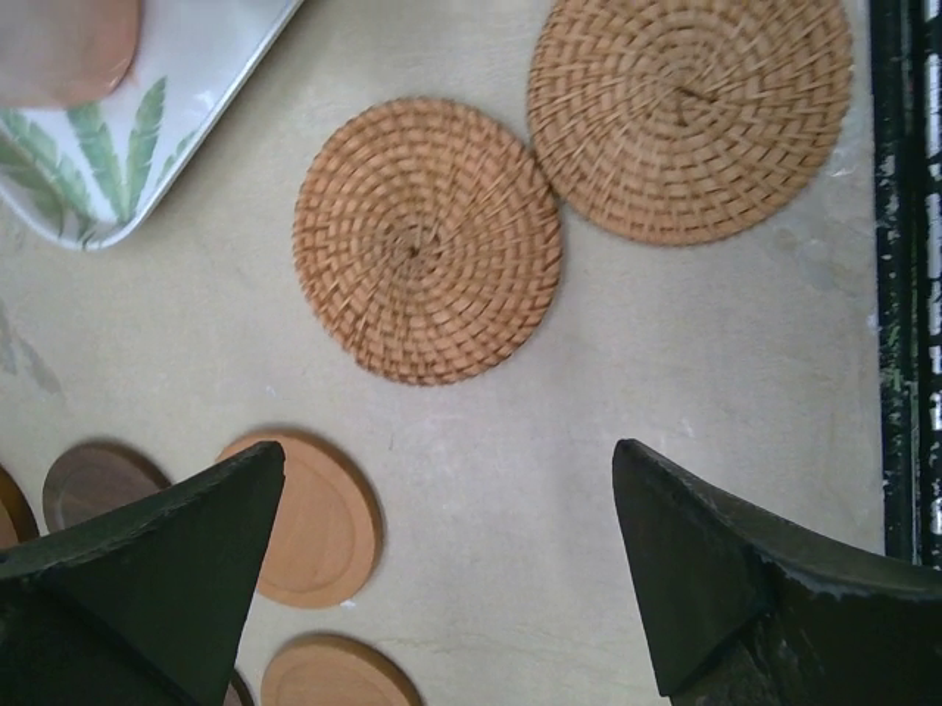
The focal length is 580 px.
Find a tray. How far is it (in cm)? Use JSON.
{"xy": [86, 169], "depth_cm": 24.9}
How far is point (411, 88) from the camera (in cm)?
21.0
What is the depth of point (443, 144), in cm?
20.6
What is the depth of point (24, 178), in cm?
25.1
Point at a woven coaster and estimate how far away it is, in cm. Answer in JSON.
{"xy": [685, 116], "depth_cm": 18.4}
